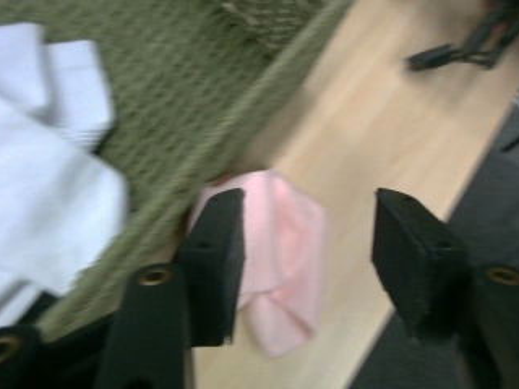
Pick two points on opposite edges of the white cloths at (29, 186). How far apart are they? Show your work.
True size: about 17.9 cm
Edge pixels: (29, 23), (29, 308)
Size in the image = 308 - 23 = 285 px
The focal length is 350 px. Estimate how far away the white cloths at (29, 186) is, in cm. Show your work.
Depth = focal length * true size / size in the image = 350 * 17.9 / 285 = 22.0 cm
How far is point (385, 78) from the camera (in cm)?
32.4
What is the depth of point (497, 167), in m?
0.419
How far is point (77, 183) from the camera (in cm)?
22.0
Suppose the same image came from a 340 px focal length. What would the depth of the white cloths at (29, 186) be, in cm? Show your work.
Depth = focal length * true size / size in the image = 340 * 17.9 / 285 = 21.4 cm
